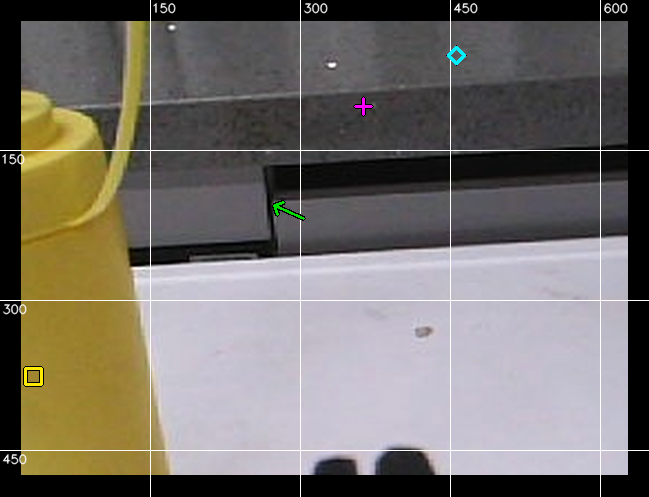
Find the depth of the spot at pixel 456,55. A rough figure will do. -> Approximately 61 centimeters.
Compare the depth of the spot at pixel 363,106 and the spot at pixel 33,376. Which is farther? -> The spot at pixel 363,106.
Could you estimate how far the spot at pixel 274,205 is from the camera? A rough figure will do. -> Roughly 62 centimeters from the viewpoint.
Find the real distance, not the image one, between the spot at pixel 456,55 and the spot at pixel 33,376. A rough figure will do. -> Roughly 36 centimeters in a straight line.
